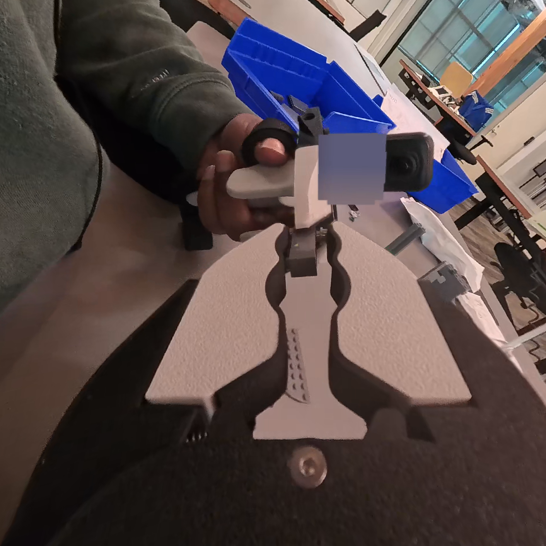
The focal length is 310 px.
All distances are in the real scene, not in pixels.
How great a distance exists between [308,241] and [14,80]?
0.12 metres

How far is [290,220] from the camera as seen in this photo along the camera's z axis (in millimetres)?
212

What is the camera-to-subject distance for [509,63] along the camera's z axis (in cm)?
337.4

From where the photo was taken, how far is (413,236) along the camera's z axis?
0.42 m

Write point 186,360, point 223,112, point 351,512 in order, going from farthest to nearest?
point 223,112, point 186,360, point 351,512

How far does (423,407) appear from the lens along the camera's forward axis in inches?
2.42

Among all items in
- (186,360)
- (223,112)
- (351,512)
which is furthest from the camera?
(223,112)

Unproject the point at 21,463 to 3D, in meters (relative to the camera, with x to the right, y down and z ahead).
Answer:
(-0.112, 0.084, 0.165)

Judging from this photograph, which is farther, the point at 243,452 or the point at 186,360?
the point at 186,360

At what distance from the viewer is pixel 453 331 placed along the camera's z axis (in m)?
0.07

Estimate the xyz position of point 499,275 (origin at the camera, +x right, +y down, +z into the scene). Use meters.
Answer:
(2.503, 0.013, 3.138)

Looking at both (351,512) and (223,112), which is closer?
(351,512)

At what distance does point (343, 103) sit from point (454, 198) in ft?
1.17

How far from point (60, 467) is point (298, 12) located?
57.90 inches

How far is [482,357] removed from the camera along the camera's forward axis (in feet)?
0.22

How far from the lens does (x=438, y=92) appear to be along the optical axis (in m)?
2.88

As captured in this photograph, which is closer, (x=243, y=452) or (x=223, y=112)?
(x=243, y=452)

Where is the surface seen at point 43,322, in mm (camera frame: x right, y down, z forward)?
(-128, 26, 199)

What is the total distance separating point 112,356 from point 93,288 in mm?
166

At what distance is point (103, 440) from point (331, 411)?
230mm

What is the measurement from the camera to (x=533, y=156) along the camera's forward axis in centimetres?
415.5

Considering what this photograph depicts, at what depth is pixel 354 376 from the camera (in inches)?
2.71
